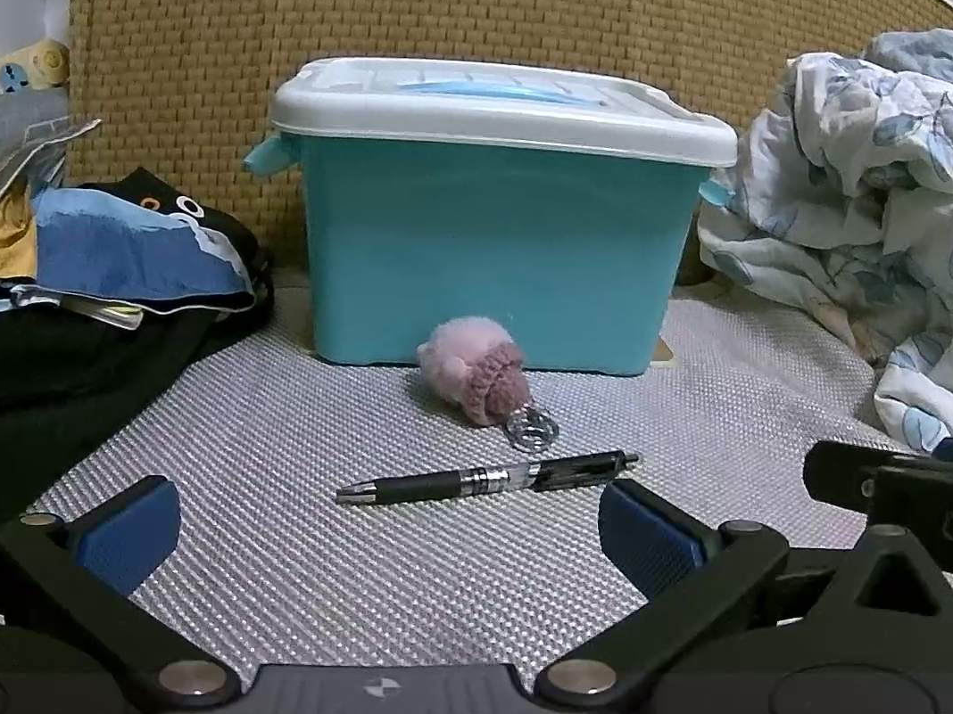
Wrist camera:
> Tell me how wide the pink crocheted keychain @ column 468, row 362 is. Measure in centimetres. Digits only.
4.3
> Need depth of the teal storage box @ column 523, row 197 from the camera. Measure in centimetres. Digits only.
35.0
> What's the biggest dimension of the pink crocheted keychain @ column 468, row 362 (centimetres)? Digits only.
8.4
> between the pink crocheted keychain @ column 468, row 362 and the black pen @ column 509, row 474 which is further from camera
pink crocheted keychain
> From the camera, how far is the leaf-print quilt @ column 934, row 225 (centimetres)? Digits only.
32.3
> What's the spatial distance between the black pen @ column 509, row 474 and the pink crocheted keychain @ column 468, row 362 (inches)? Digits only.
2.6
